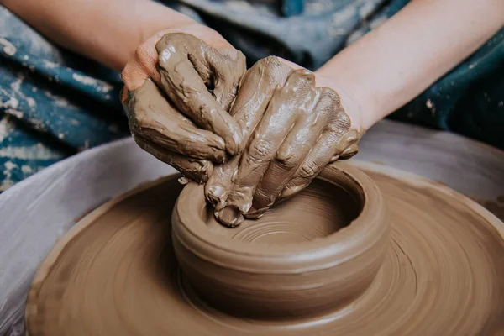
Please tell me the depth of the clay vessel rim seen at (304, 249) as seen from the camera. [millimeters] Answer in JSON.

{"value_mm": 511}

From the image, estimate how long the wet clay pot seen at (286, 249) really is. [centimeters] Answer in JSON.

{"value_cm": 15}

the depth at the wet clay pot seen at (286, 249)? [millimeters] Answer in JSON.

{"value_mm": 511}

